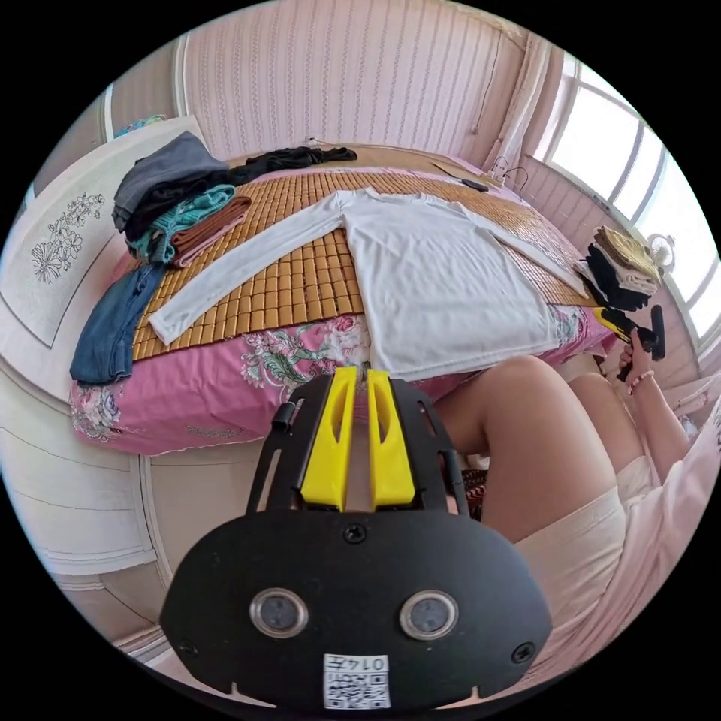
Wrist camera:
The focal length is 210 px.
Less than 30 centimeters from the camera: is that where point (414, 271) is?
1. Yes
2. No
2
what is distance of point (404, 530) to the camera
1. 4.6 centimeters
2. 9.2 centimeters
1
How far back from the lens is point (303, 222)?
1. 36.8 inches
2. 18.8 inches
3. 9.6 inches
2
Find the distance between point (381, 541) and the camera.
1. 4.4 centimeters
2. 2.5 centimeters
1
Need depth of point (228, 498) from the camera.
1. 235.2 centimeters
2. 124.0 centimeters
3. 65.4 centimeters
3
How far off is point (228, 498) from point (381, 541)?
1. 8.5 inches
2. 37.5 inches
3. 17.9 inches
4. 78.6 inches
2
